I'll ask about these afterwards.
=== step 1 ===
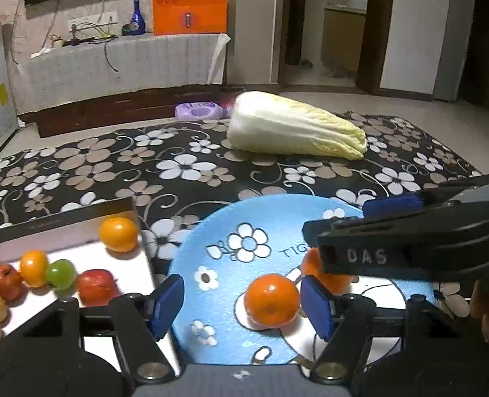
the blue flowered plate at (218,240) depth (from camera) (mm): 263
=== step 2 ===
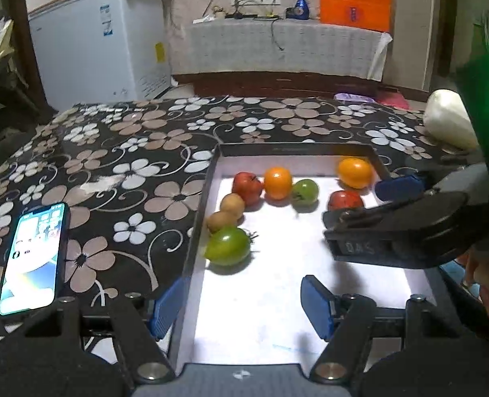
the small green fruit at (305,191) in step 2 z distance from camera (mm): 284
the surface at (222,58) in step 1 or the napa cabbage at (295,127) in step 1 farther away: surface at (222,58) in step 1
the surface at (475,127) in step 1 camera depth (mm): 2250
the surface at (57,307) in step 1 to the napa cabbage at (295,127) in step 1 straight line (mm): 366
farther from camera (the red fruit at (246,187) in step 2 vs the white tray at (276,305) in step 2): red fruit
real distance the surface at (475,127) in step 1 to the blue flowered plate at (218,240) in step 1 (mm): 3116
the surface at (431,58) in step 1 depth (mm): 2395
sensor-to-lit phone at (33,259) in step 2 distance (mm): 240
